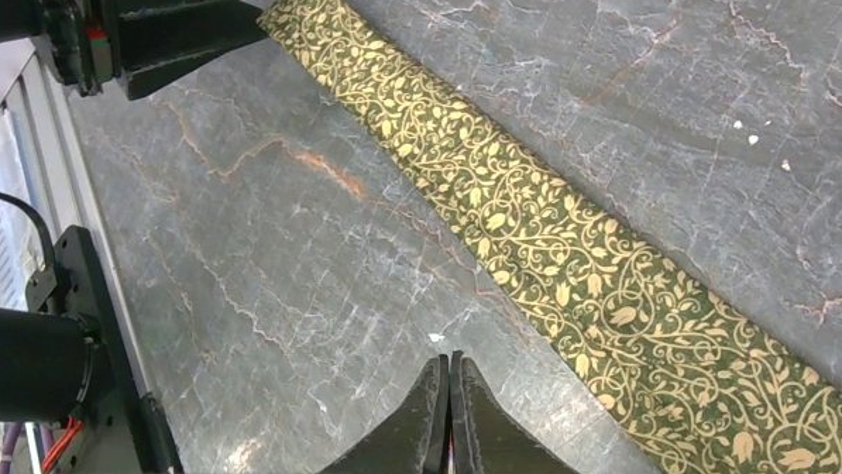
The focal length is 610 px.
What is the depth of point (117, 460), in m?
0.325
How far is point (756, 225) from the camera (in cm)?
18.8
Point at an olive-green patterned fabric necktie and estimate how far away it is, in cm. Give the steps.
Position in the image: (731, 412)
Endpoints: (601, 400), (695, 280)
Apparent size = √((695 - 601)² + (400 - 280)²) = 152 px
Physical size ≈ 4.9 cm
Depth = focal length · physical size / apparent size = 610 · 4.9 / 152 = 19.7 cm
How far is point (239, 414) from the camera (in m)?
0.298
